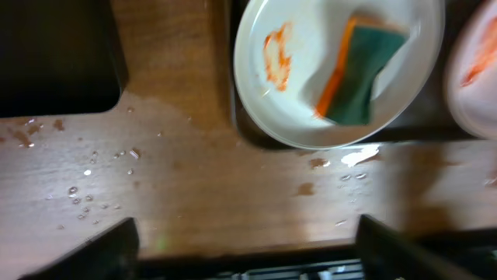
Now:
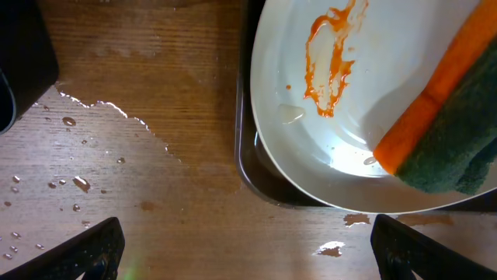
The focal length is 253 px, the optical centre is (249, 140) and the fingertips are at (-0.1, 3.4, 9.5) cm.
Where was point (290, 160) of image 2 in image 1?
[266, 120]
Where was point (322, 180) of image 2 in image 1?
[288, 131]
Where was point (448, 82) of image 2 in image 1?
[342, 63]
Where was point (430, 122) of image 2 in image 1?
[337, 85]
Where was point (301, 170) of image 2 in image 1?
[274, 126]
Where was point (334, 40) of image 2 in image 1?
[278, 47]
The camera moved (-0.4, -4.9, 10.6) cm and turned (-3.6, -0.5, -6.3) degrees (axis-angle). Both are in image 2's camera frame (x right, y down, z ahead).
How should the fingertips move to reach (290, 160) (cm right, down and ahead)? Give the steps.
Same point in image 1: (266, 120)
Lens distortion: small
Without the rotation = (266, 120) rotated by (3.6, 0.5, 6.3) degrees = (271, 106)
Parallax in y = 106 - 160 = -54 px
Pixels from centre = 106 - 140 = -34 px
Depth = (focal length · move down - pixels from centre · move ahead) / parallax = (253 · (-4.9) - (-34) · 10.6) / (-54) = (-1239.7 - (-360.4)) / (-54) = -879.3 / (-54) = 16.3 cm
Right of the camera = (x - centre x) · depth / focal length = (290 - 249) · 16.3 / 253 = 2.6 cm
Down from the camera = (y - centre y) · depth / focal length = (160 - 140) · 16.3 / 253 = 1.3 cm
Offset = (right, down, depth) - fingertips = (2.6, 1.3, 16.3) - (-0.1, 3.4, 9.5) = (2.7, -2.1, 6.8) cm
Would closing now pinch that exact spot? no
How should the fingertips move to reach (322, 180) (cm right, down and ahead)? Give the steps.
Same point in image 1: (288, 131)
Lens distortion: small
Without the rotation = (288, 131) rotated by (3.6, 0.5, 6.3) degrees = (292, 120)
Parallax in y = 120 - 180 = -60 px
Pixels from centre = 120 - 140 = -20 px
Depth = (focal length · move down - pixels from centre · move ahead) / parallax = (253 · (-4.9) - (-20) · 10.6) / (-60) = (-1239.7 - (-212)) / (-60) = -1027.7 / (-60) = 17.1 cm
Right of the camera = (x - centre x) · depth / focal length = (322 - 249) · 17.1 / 253 = 4.9 cm
Down from the camera = (y - centre y) · depth / focal length = (180 - 140) · 17.1 / 253 = 2.7 cm
Offset = (right, down, depth) - fingertips = (4.9, 2.7, 17.1) - (-0.1, 3.4, 9.5) = (5.0, -0.7, 7.6) cm
Would closing now pinch that exact spot? no
